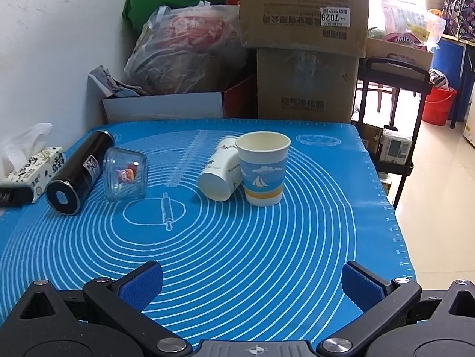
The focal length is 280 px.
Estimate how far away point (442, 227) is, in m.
1.023
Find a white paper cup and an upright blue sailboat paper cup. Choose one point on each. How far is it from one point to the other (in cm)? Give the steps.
White paper cup: at (220, 175), depth ≈ 36.7 cm
Upright blue sailboat paper cup: at (263, 173), depth ≈ 35.5 cm
Difference across the image ≈ 5.7 cm
Depth difference = 36.7 - 35.5 = 1.2 cm
Distance = √(difference across the image² + depth difference²) = √(5.7² + 1.2²) = 5.8 cm
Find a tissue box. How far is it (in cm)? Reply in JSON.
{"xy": [38, 168], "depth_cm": 40.8}
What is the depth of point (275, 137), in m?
0.378
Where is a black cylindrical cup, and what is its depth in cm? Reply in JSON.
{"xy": [79, 173], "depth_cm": 37.9}
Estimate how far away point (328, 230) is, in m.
0.349
